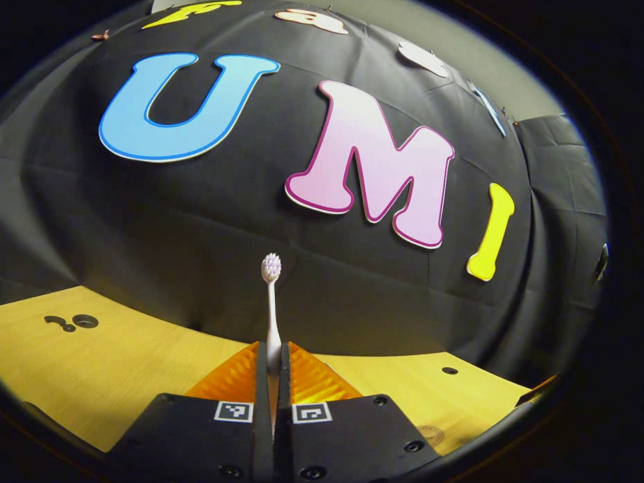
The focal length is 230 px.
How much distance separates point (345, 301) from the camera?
41.2cm

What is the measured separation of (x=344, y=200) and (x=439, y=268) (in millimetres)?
302

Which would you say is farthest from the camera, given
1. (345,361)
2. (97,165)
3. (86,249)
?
(345,361)

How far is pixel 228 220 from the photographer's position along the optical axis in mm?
325

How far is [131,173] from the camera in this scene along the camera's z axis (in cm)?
25.2

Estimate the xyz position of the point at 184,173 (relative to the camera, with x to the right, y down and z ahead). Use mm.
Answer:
(-210, -127, 285)

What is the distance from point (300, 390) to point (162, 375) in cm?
27.6

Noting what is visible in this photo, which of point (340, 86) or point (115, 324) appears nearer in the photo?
point (115, 324)

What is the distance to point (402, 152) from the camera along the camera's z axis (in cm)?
39.1

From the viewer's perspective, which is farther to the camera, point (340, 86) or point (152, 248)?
point (340, 86)

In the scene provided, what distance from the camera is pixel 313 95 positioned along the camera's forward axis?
0.327 metres

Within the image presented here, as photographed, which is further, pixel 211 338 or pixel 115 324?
pixel 211 338

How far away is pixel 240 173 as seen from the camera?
314mm

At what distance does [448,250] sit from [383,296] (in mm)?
206

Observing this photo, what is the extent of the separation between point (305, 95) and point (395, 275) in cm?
42.8

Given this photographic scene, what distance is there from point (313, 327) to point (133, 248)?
0.387 m

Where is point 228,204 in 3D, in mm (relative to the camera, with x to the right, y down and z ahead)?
(-144, -68, 319)

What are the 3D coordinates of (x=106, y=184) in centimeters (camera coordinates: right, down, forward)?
(-37.4, -12.4, 24.0)

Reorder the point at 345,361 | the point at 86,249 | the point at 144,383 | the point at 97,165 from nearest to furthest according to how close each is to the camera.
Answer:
the point at 144,383, the point at 97,165, the point at 86,249, the point at 345,361

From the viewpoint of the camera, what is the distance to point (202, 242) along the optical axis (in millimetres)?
322

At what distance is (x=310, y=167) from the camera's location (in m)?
0.342

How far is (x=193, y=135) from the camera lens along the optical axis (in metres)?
0.271

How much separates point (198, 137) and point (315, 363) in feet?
1.208
